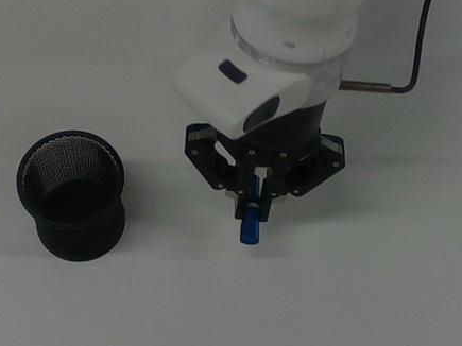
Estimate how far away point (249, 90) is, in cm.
63.7
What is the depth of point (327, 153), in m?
0.766
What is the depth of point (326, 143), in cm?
76.5
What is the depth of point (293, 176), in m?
0.800
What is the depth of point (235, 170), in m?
0.802
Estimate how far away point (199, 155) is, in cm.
76.2
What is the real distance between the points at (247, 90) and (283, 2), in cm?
7.0
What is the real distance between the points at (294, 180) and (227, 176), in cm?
5.7
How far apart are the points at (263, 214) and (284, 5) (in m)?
0.271
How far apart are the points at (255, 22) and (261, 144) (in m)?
0.116
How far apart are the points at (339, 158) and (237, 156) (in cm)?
8.2
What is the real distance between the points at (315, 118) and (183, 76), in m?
0.114
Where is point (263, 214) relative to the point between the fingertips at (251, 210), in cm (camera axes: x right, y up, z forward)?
1.0, -0.3, -1.5
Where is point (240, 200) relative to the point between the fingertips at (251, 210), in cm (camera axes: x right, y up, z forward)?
-1.0, 1.1, -2.8
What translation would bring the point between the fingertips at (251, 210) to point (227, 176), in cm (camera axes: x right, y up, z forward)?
-2.2, 3.1, -4.6
